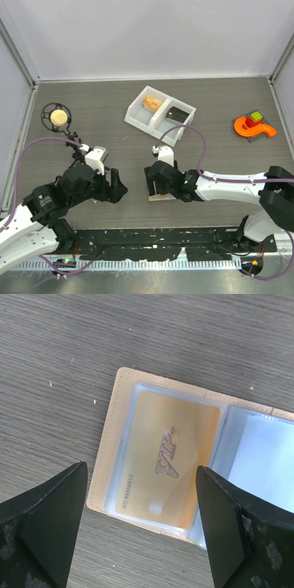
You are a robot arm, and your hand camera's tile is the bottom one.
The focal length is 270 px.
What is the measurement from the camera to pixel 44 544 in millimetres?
90

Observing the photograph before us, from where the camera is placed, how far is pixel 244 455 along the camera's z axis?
0.548 ft

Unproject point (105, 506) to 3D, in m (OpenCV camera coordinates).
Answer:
(-0.030, 0.047, 0.191)

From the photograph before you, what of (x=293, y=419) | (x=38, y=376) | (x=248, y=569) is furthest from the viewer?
(x=38, y=376)

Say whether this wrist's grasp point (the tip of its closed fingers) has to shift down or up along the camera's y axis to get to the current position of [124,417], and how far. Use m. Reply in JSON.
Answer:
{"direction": "up", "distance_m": 0.033}

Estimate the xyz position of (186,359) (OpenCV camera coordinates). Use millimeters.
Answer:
(25, -53, 171)

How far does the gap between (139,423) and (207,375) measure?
5.4 cm

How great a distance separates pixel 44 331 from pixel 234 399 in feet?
0.445

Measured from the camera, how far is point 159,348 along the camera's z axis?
0.565ft

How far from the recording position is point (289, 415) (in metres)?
0.166

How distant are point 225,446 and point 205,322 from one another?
0.259 ft

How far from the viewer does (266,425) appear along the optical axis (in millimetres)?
162

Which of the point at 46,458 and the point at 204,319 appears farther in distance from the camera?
the point at 46,458

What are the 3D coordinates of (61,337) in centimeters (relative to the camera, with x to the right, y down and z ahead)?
(-5.8, -7.1, 18.0)

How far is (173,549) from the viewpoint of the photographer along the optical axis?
7.57 inches

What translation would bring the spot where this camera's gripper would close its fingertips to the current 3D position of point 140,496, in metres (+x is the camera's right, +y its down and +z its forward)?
(0.000, 0.022, 0.035)

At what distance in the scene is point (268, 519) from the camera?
0.072m

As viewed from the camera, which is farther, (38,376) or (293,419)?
(38,376)

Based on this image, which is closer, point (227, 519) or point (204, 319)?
point (227, 519)

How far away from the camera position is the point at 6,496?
0.674 feet

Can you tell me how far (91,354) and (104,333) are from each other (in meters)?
0.017

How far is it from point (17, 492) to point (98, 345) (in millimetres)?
128

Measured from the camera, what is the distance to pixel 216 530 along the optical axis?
108 mm

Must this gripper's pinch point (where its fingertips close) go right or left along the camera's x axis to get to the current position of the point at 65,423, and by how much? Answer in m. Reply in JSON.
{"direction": "left", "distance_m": 0.054}

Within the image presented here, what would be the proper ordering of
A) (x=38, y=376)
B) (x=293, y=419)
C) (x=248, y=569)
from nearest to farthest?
(x=248, y=569)
(x=293, y=419)
(x=38, y=376)

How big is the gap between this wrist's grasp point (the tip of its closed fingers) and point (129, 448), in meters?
0.036

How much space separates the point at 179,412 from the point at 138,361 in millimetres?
43
